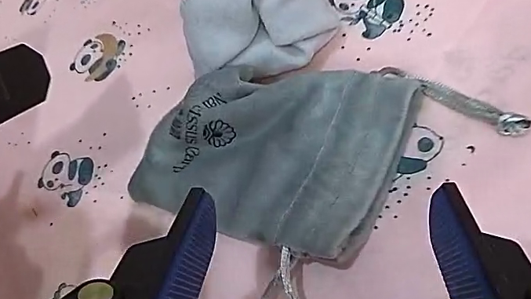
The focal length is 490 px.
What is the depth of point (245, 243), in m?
0.16
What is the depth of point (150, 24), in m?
0.23
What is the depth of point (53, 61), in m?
0.25
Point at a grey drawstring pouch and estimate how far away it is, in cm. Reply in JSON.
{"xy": [295, 158], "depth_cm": 16.1}
